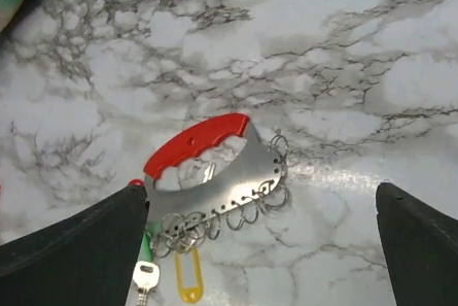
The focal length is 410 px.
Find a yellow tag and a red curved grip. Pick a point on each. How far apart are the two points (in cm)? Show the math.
Yellow tag: at (186, 263), depth: about 34.9 cm
Red curved grip: at (209, 132), depth: about 36.6 cm
Offset in the image plane: about 11.5 cm
Depth offset = 36.6 - 34.9 = 1.7 cm
Straight-line distance = sqrt(offset in the image plane^2 + depth offset^2) = sqrt(11.5^2 + 1.7^2) = 11.6 cm
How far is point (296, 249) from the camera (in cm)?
31.1
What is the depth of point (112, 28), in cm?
46.2
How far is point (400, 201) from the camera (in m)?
0.121
